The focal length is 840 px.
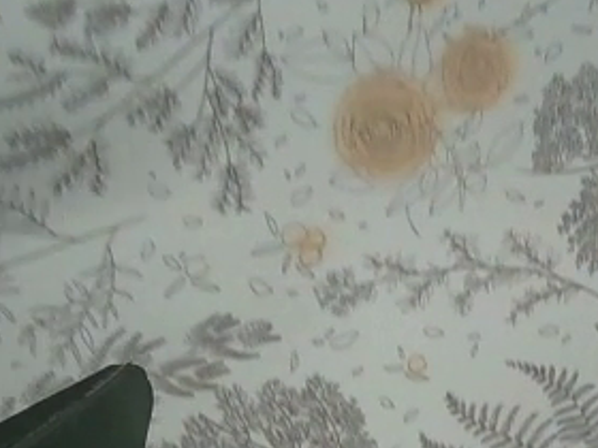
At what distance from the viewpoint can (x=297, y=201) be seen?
30.7 cm

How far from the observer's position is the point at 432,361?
1.072 ft

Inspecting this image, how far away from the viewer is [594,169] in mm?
330

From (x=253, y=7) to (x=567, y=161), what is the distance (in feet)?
0.443

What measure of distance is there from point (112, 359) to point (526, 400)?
0.546ft

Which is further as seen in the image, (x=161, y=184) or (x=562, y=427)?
(x=562, y=427)

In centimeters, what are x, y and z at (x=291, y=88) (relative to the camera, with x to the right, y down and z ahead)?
(-0.2, -4.7, 30.1)

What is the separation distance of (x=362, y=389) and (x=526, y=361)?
7.1 cm

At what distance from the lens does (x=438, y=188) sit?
1.041 ft

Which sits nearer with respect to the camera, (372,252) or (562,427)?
(372,252)

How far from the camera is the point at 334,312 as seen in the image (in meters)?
0.315

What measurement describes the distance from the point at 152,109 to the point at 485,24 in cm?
12.5

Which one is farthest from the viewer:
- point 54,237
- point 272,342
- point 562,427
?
point 562,427

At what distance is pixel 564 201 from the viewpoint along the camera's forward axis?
330 mm

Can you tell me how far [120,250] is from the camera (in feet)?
0.971

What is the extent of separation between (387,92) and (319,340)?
95 millimetres

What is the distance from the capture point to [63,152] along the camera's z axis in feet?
0.945

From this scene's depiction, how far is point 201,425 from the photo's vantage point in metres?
0.310

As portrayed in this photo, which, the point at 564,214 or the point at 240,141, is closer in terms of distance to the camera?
the point at 240,141

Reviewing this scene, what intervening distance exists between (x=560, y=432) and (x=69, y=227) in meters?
0.214

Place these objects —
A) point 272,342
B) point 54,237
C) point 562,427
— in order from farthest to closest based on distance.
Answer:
point 562,427 → point 272,342 → point 54,237

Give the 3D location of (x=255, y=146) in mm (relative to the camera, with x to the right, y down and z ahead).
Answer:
(-15, -27, 301)

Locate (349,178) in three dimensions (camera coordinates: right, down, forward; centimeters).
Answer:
(1.9, -1.7, 30.9)
